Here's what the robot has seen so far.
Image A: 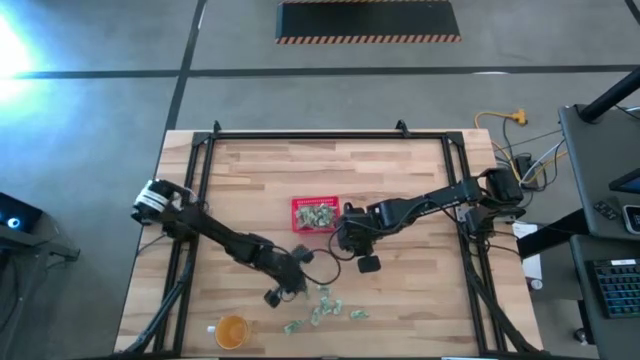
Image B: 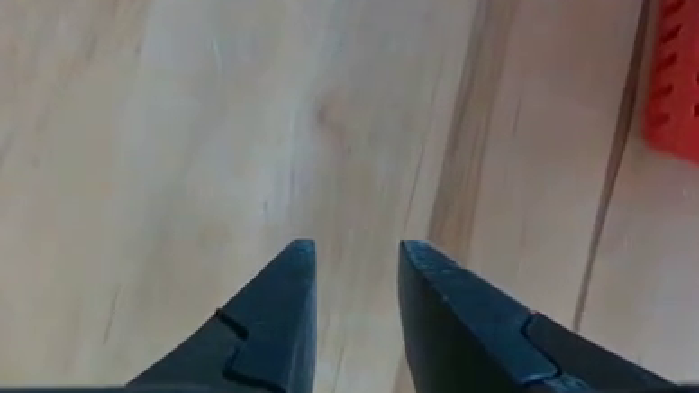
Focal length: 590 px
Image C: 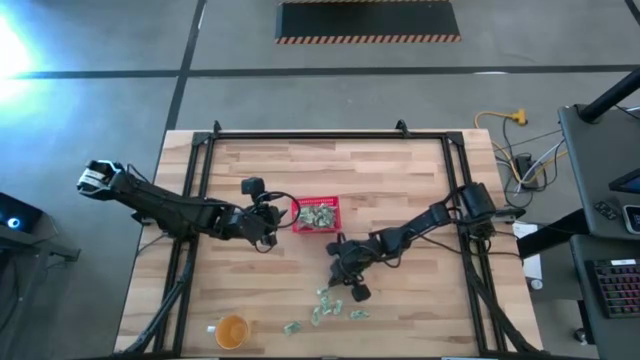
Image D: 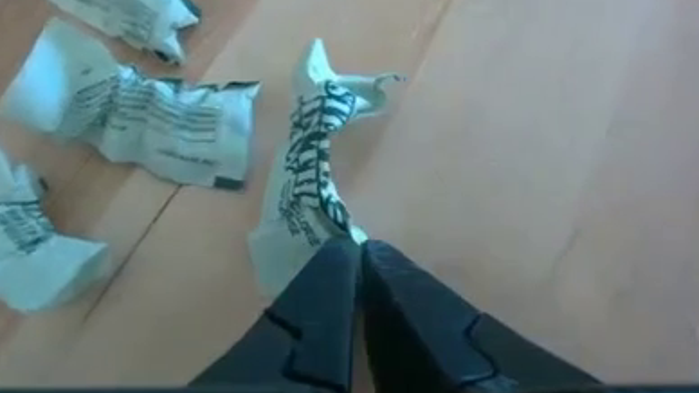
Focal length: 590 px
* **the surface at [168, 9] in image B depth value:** 6.0 inches
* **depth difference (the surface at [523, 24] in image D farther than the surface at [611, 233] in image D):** 1.0 inches
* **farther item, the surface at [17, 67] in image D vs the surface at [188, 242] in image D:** the surface at [17, 67] in image D
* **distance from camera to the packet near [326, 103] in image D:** 4.6 inches
